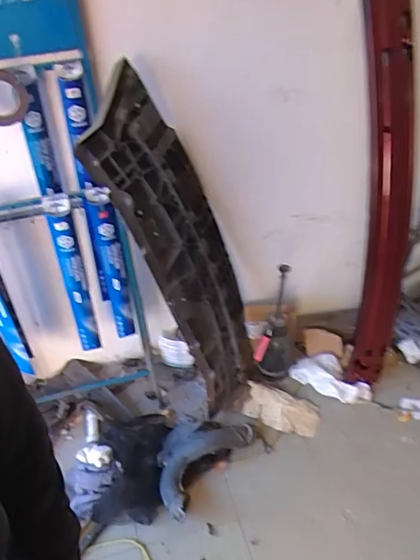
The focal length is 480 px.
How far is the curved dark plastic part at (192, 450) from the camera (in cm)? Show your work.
Endpoints: (248, 424), (168, 512)
Physical span ≈ 38.4 cm
Span in the image = √((248 - 168)² + (512 - 424)²) = 119 px
Depth = focal length · physical span / span in the image = 480 · 38.4 / 119 = 154.9 cm
